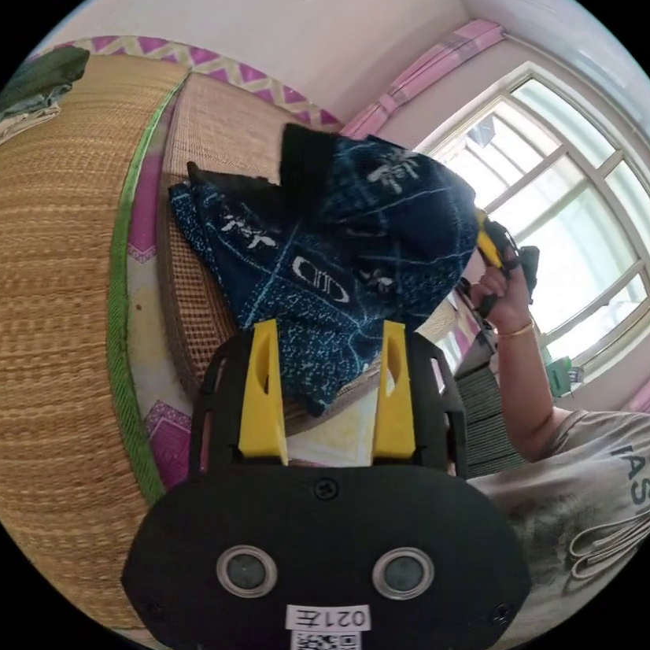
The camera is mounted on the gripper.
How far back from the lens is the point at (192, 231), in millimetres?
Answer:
210 millimetres
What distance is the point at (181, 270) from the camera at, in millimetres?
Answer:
195 millimetres
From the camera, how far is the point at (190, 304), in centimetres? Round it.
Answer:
19 centimetres
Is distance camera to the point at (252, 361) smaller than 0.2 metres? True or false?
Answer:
true
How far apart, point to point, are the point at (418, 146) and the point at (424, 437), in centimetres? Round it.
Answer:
223 centimetres
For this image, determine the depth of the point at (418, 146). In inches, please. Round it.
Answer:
56 inches
